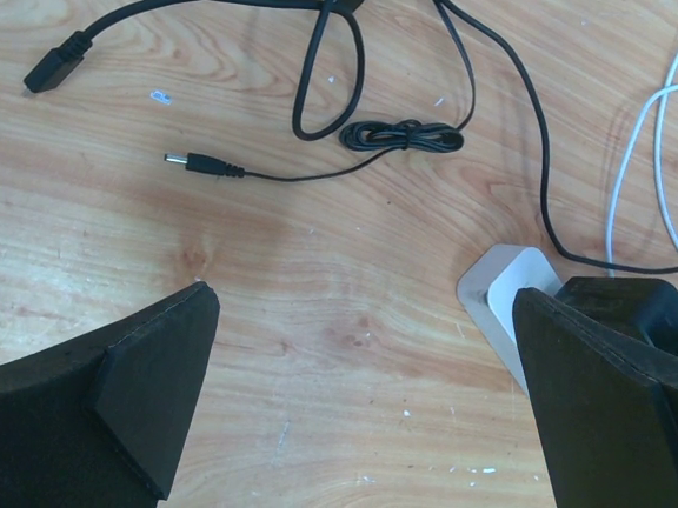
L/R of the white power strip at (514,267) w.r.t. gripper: right
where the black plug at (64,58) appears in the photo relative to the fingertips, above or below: above
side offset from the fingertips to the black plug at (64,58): left 11.8 cm
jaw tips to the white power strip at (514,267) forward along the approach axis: 8.0 cm
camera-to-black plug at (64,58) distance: 19.3 cm
